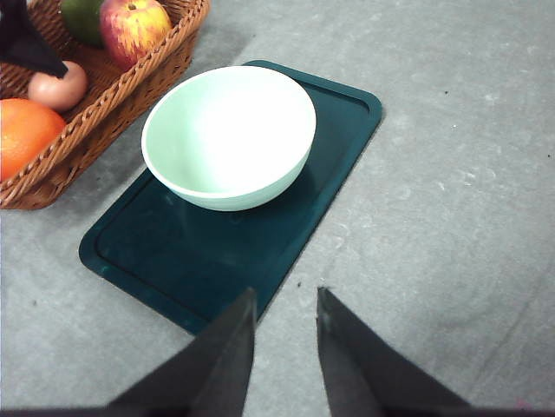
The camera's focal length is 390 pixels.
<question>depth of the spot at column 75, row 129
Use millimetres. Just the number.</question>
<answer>311</answer>
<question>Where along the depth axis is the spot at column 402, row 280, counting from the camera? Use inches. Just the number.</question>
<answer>11.3</answer>
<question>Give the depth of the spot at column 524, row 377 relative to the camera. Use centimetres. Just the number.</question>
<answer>24.7</answer>
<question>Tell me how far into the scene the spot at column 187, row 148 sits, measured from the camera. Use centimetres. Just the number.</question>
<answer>33.7</answer>
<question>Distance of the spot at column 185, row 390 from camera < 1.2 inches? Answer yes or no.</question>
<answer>No</answer>
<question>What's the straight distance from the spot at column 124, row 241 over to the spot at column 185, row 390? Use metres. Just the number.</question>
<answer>0.274</answer>
